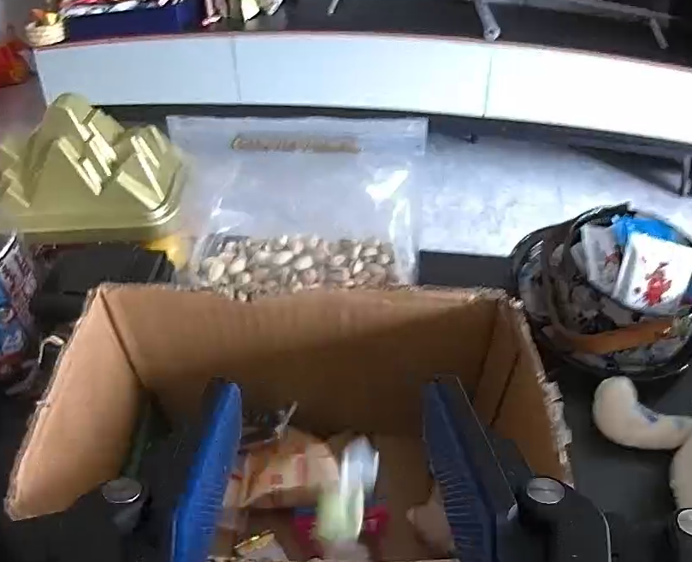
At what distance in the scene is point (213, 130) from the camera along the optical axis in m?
0.38

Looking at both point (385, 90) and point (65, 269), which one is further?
point (385, 90)

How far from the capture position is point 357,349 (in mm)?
297

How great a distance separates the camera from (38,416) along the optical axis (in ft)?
0.68

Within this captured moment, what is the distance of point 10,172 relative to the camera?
1.299 feet

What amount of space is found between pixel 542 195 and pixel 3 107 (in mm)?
2184

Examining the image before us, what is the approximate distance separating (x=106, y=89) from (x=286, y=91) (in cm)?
51.7

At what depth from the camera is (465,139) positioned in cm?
147.0

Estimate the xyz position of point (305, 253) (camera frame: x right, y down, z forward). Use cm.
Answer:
(-3.4, -2.3, 44.4)

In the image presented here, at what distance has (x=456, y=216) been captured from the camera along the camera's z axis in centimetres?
122.5

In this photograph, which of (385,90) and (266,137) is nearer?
(266,137)

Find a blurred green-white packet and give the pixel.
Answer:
(349, 493)

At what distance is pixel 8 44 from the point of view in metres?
2.02

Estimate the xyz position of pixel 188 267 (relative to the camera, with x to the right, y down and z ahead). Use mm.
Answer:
(-136, -11, 443)

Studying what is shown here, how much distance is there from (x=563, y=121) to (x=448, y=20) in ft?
1.27

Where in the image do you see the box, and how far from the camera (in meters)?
[67,412], 0.233 meters

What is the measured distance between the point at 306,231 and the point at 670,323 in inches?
11.83

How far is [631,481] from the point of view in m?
0.33

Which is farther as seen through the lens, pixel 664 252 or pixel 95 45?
pixel 95 45
